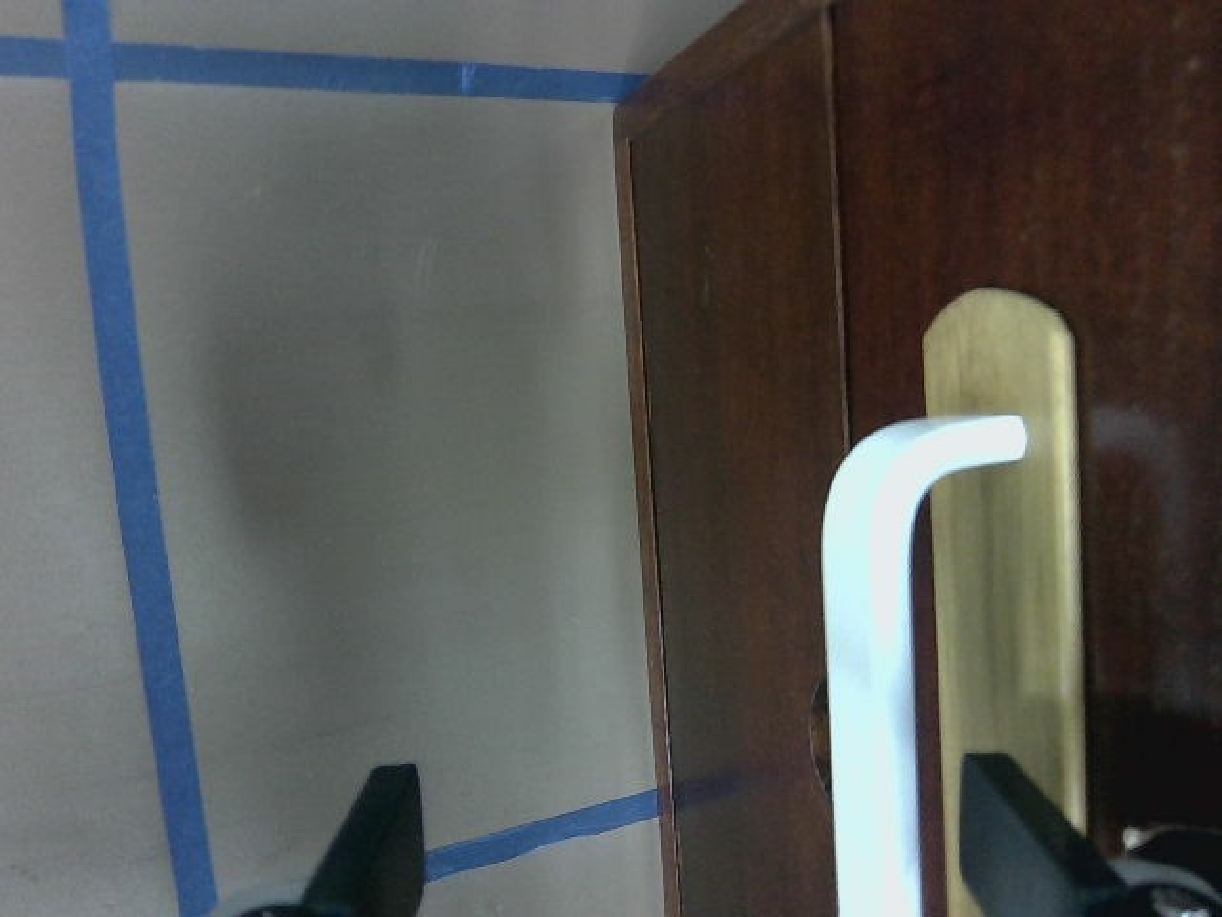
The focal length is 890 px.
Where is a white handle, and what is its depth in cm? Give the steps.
Position in the image: (881, 486)
Edge pixels: (836, 869), (939, 419)
Size in pixels = √((939 - 836)² + (869 - 419)²) = 462 px
True size ≈ 7.5 cm
Distance = focal length × true size / size in pixels = 890 × 7.5 / 462 = 14.4 cm
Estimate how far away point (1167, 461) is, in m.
0.125
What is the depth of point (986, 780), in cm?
13.5
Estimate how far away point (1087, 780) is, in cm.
13.9
